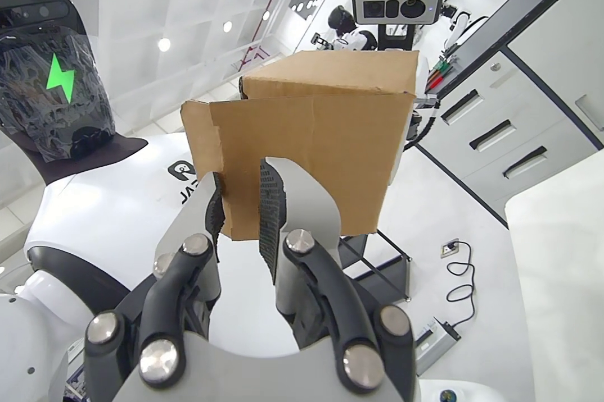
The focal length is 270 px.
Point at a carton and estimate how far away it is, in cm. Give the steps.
Position in the image: (331, 112)
Edges: (190, 149), (403, 139)
Span in pixels = sqrt((403 - 190)**2 + (149 - 139)**2) = 213 px
Physical span ~ 9.6 cm
Depth = focal length * physical span / span in pixels = 270 * 9.6 / 213 = 12.2 cm
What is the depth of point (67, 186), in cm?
34.6
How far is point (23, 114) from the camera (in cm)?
33.0
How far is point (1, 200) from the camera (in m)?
4.20
